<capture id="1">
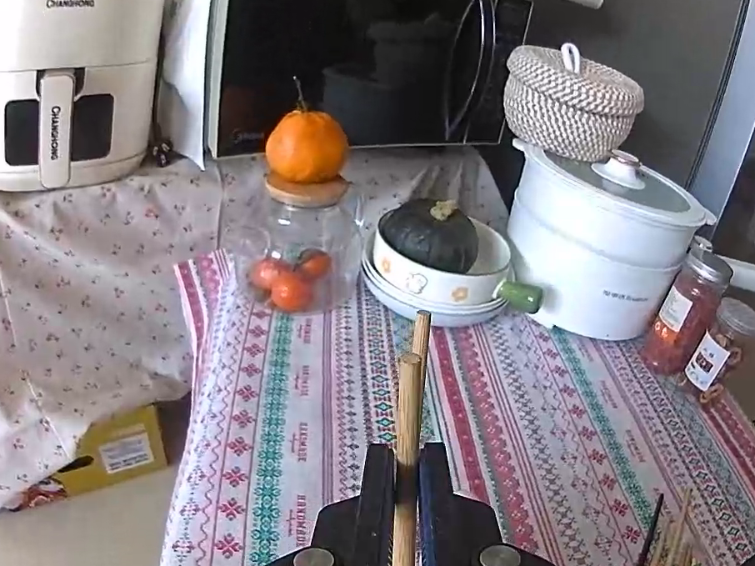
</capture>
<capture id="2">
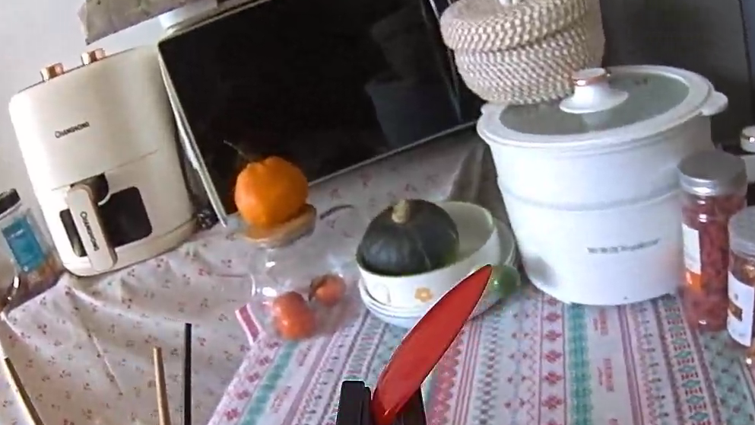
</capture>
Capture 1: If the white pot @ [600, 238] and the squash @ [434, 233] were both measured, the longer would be the white pot.
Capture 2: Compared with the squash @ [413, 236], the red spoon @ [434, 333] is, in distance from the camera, closer.
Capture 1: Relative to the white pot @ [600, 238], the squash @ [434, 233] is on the left in the image.
